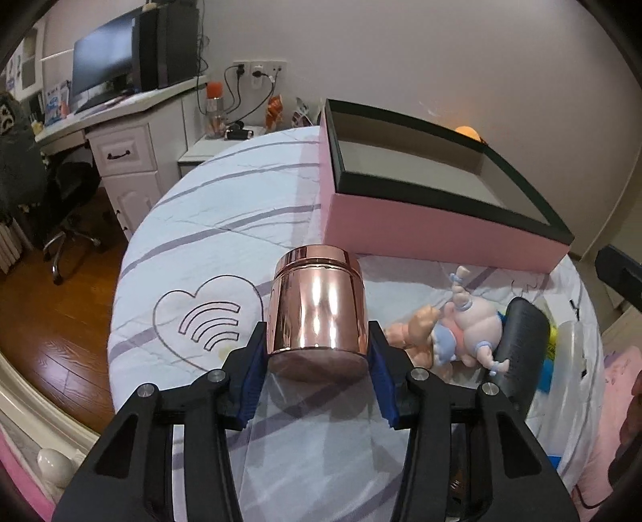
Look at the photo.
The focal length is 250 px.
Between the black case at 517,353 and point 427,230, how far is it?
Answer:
Approximately 10.4 cm
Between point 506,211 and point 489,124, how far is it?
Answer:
Approximately 134.6 cm
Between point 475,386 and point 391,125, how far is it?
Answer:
Approximately 33.5 cm
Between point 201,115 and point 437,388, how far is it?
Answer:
Approximately 122.0 cm
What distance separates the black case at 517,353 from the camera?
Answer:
Approximately 10.5 cm
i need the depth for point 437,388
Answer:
Approximately 6.6 cm
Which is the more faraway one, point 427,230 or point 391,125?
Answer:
Point 391,125
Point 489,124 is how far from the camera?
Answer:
Approximately 93.9 cm
